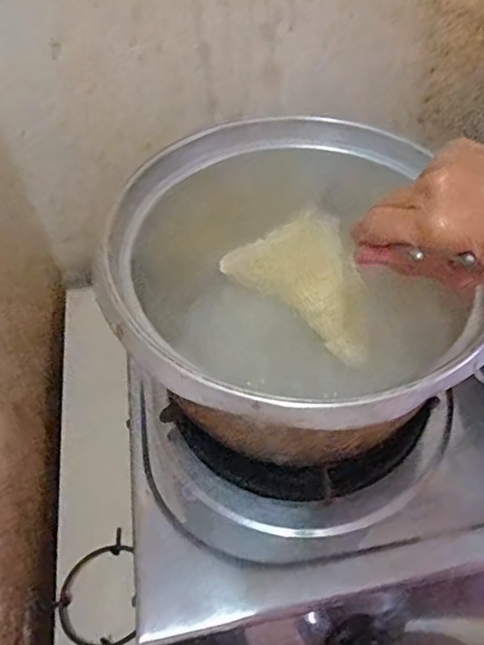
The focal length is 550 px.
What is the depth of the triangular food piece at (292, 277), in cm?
46.8
